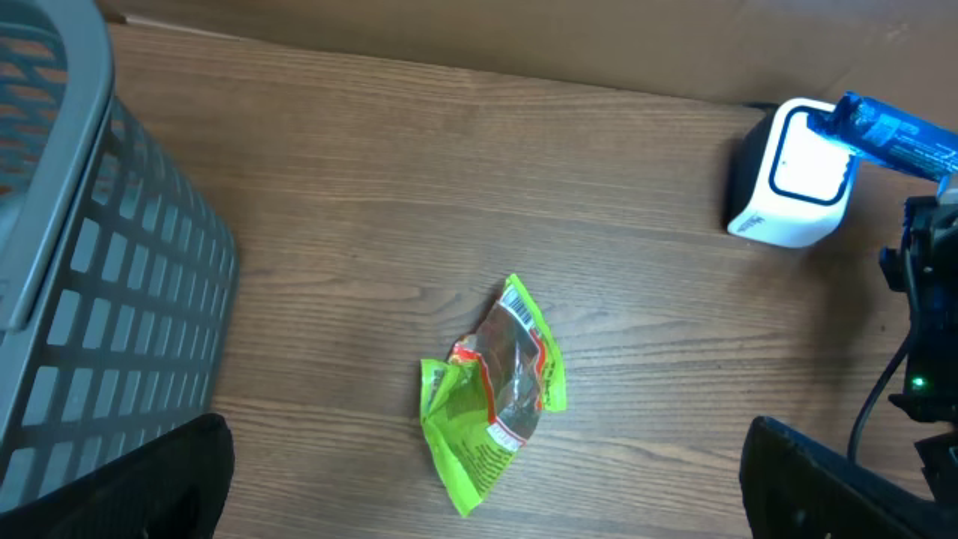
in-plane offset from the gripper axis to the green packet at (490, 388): right by 0.3 in / down by 7.6 in
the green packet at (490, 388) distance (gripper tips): 12.4 in
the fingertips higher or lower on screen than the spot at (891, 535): higher
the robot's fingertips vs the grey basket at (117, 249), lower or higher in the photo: lower
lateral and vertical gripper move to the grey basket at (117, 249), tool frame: left by 8.2 in / down by 1.5 in
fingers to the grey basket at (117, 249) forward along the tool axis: 7.1 in
